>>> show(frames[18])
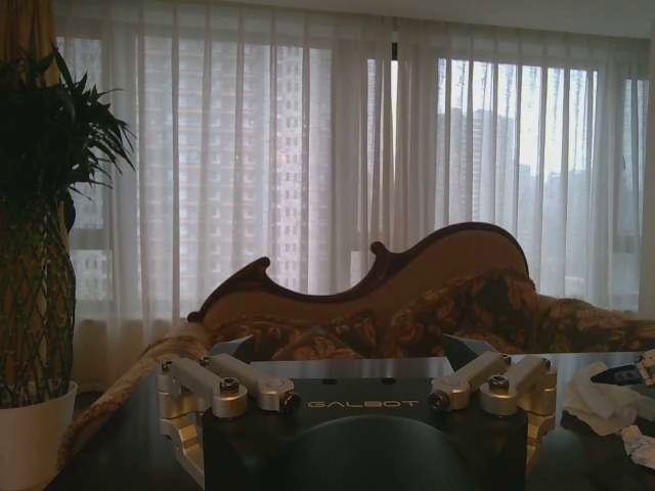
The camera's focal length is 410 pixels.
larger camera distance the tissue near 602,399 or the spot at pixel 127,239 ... the spot at pixel 127,239
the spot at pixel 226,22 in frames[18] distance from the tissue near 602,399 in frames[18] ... 2.60 m
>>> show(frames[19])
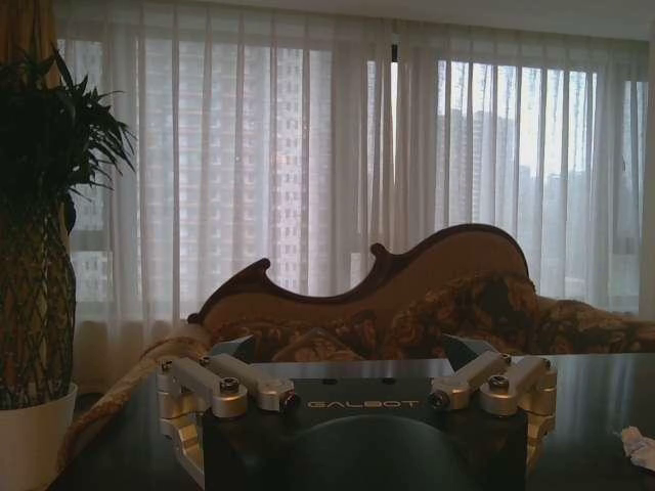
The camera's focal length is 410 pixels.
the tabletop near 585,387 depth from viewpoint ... 0.60 m
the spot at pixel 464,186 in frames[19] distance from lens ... 2.66 m
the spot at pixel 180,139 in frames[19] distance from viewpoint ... 2.36 m
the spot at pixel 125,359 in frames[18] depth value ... 2.38 m
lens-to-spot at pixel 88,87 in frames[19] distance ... 2.28 m
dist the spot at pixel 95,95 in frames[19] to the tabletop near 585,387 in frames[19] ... 2.05 m
